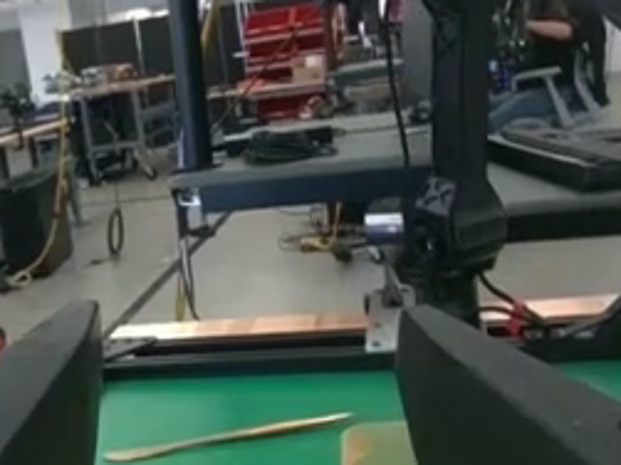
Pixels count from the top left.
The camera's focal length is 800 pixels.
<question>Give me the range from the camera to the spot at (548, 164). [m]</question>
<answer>1.351 meters.</answer>
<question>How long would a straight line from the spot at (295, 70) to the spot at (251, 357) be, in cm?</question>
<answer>378.1 centimeters.</answer>
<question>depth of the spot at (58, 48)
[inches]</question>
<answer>193.8 inches.</answer>
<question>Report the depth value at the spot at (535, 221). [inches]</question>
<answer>46.9 inches.</answer>
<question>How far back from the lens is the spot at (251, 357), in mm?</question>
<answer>844 millimeters.</answer>
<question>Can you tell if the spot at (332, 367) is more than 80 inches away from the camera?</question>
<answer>No.</answer>
